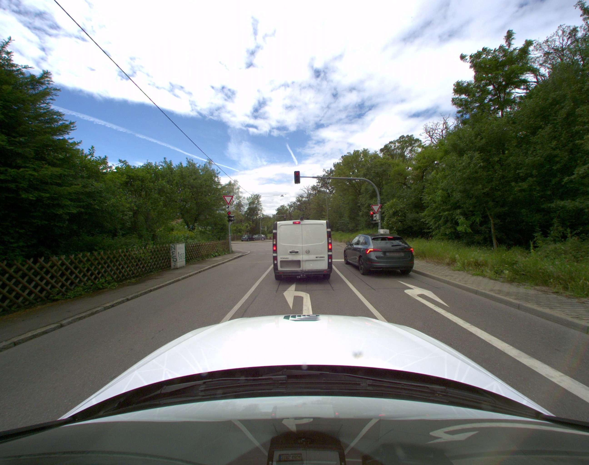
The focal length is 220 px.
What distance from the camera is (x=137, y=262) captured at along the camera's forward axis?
7.86 meters

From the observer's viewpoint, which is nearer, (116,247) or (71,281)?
(71,281)

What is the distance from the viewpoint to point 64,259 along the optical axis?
5.43 metres

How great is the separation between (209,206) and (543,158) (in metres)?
19.2

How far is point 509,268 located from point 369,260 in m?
3.66

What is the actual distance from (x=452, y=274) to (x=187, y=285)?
8.47 m

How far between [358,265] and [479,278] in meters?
3.55

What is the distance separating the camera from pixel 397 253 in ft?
23.9

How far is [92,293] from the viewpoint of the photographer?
603cm

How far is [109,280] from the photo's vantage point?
6512 millimetres

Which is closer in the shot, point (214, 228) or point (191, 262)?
point (191, 262)

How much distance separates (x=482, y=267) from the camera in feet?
22.6

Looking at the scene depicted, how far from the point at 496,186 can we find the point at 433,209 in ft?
16.1

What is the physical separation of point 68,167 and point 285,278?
19.8ft

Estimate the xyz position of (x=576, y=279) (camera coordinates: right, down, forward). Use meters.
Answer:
(5.84, 0.99, 4.63)

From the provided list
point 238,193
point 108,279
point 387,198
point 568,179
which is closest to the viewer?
point 108,279

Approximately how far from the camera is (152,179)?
9.40 metres

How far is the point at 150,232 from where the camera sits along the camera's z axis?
10.5 meters

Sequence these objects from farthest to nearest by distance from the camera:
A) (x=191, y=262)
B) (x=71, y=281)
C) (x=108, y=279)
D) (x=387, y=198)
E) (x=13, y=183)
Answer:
(x=387, y=198)
(x=191, y=262)
(x=108, y=279)
(x=71, y=281)
(x=13, y=183)

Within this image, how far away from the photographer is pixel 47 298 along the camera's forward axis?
5.16 m

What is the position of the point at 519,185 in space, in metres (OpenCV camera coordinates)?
(10.25, -2.09, 10.22)

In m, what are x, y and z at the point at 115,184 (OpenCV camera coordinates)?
(-5.94, -1.48, 7.14)
